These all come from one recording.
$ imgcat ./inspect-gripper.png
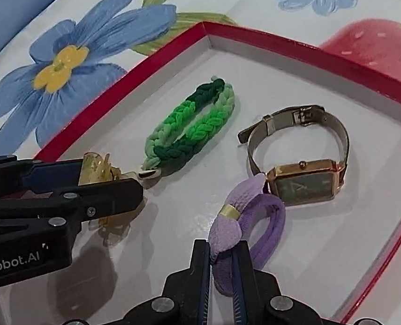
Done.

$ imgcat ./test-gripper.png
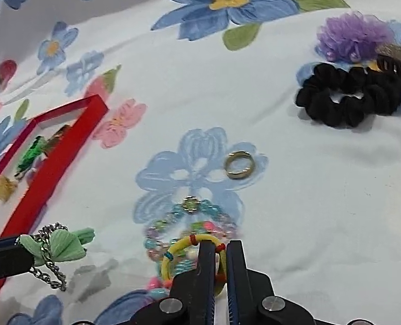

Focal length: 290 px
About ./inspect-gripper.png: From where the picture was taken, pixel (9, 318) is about 151 millimeters away.
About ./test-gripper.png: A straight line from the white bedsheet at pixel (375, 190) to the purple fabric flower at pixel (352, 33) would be 172 millimeters long.
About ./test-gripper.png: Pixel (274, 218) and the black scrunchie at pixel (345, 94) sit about 117 millimeters from each other.
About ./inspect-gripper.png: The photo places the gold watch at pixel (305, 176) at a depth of 126 millimeters.
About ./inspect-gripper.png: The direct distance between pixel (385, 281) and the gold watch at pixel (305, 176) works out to 63 millimeters.
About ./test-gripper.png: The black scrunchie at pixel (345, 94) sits 205 millimeters from the camera.
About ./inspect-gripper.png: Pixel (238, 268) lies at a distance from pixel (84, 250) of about 114 millimeters.
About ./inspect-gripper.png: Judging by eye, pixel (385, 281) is 102 millimeters from the camera.
